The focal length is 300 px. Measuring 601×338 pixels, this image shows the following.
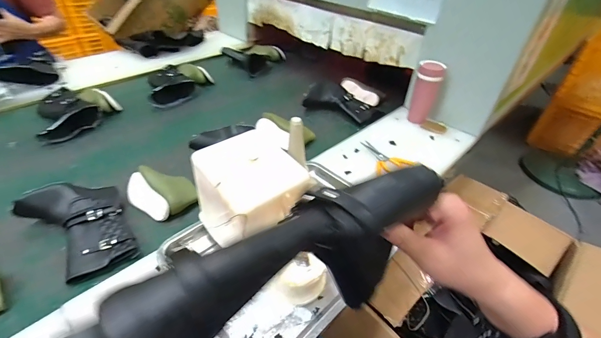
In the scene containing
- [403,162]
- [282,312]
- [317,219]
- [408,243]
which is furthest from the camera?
[403,162]

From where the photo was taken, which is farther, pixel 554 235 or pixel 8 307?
pixel 554 235

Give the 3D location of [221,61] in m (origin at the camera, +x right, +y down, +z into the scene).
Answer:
(-0.348, -0.471, 1.321)

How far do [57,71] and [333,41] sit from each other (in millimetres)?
985

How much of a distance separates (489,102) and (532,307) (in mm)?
715

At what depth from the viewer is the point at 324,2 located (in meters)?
1.062

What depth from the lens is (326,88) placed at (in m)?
1.025

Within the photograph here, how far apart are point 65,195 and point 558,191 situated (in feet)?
9.028

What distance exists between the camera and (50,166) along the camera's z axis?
78.2 cm

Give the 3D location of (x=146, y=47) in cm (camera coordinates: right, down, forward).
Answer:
(-62.1, -48.8, 121.7)

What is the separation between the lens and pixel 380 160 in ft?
2.461

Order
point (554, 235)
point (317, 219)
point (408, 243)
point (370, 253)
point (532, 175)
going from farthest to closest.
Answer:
point (532, 175) > point (554, 235) > point (370, 253) > point (408, 243) > point (317, 219)

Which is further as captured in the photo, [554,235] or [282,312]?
[554,235]

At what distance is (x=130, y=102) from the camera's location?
1037 mm

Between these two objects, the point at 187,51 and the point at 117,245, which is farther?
the point at 187,51

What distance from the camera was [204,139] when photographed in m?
0.793

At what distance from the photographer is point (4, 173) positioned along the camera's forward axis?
2.456 feet

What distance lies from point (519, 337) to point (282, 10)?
126.9cm

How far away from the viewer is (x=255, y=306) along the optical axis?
1.494 feet

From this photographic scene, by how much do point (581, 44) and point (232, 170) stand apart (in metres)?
2.584

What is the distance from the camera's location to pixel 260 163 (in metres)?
0.455

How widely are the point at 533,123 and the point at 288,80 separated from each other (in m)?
2.109

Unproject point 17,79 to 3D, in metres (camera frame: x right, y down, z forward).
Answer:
(-0.931, -0.295, 0.990)
